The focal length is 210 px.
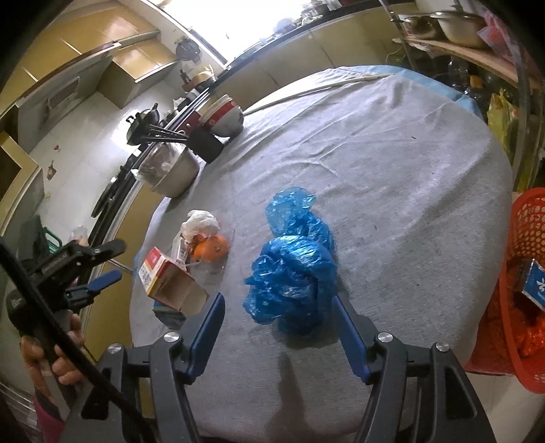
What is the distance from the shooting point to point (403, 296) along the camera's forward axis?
5.14 inches

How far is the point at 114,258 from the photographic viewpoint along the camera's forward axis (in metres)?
0.57

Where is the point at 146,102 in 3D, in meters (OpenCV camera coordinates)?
(-1.169, -1.248, 1.311)

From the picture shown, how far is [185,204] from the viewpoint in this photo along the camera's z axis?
0.49 m

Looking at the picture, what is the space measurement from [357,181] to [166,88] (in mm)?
2317

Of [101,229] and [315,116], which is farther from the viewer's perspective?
[101,229]

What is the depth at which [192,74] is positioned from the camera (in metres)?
1.41

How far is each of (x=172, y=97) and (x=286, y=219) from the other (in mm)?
2244

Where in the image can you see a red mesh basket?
(531, 238)

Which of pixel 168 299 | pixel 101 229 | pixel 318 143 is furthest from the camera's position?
pixel 101 229

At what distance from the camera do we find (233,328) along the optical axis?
212mm

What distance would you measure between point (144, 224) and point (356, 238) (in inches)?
30.93

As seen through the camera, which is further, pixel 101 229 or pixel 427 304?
pixel 101 229

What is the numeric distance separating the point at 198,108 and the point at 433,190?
141.3 cm

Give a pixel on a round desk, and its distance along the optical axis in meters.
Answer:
(391,164), 0.191 meters

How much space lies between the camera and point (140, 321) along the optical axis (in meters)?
0.36

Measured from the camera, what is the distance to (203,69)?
1.39 metres

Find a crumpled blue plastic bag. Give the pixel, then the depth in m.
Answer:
(292, 272), 0.144 m

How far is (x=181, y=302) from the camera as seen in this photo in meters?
0.23

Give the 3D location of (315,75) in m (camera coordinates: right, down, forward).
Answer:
(0.122, -0.505, 0.486)
